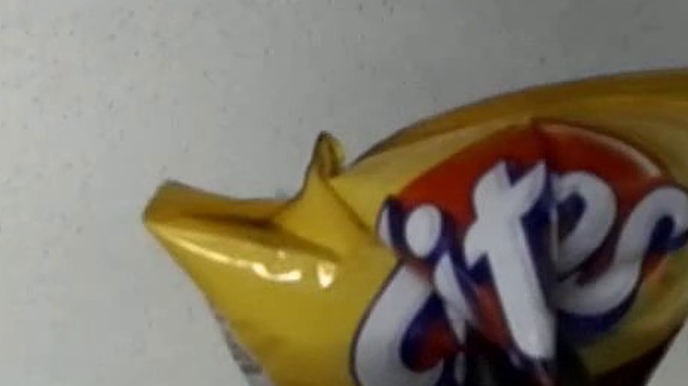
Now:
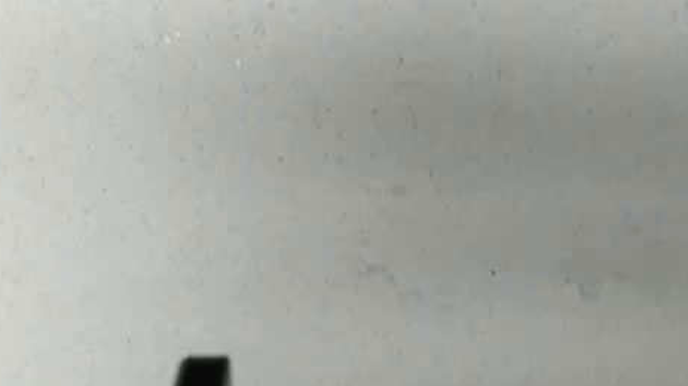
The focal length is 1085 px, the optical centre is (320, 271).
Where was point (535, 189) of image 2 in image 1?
hidden
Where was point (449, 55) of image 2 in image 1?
[596, 64]
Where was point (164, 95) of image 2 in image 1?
[268, 60]
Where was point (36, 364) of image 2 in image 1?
[86, 317]
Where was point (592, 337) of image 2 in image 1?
[687, 381]
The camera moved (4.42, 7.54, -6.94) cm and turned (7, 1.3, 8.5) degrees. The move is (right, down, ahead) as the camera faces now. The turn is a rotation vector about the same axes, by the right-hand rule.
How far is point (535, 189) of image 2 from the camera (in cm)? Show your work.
In image 1: hidden, so can't triangulate
Estimated depth ~ 72.3 cm
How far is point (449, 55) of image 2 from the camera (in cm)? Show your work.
In image 1: (596, 64)
Lens distortion: small
Without the rotation = (596, 64) rotated by (-7, -1.3, -8.5) degrees = (542, 164)
Parallax in y = 164 - 55 = 109 px
Pixels from centre = 164 - 271 = -107 px
Depth = (focal length * move down - pixels from centre * move ahead) / parallax = (1085 * 7.54 - (-107) * (-6.94)) / 109 = (8180.9 - 742.58) / 109 = 7438.32 / 109 = 68.2 cm
